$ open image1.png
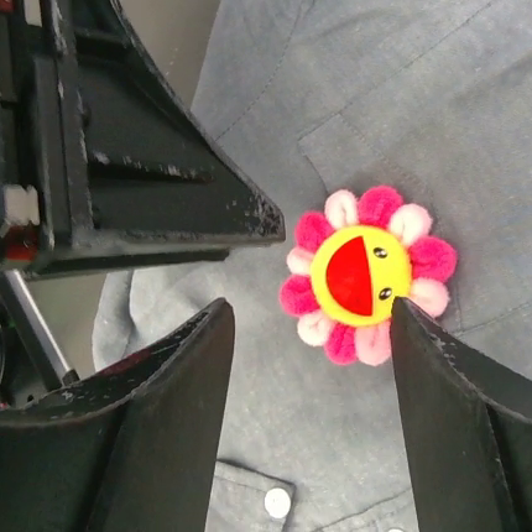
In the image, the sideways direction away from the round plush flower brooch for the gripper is left.
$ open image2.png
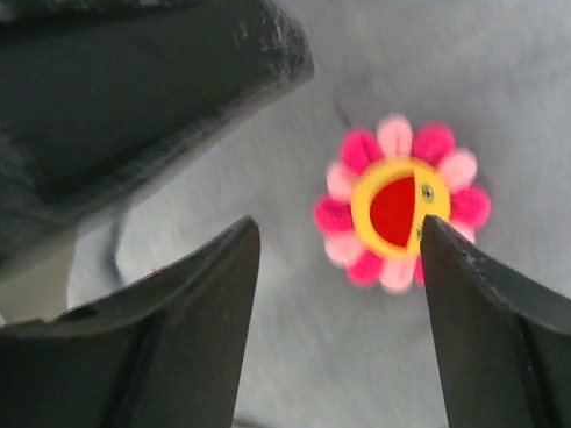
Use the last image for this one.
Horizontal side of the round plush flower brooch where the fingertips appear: left
